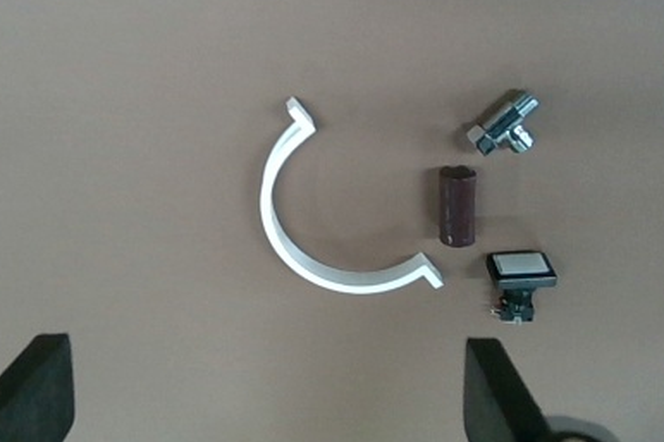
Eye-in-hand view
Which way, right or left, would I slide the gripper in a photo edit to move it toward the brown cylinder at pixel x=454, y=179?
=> right
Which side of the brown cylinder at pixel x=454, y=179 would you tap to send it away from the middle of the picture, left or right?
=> left
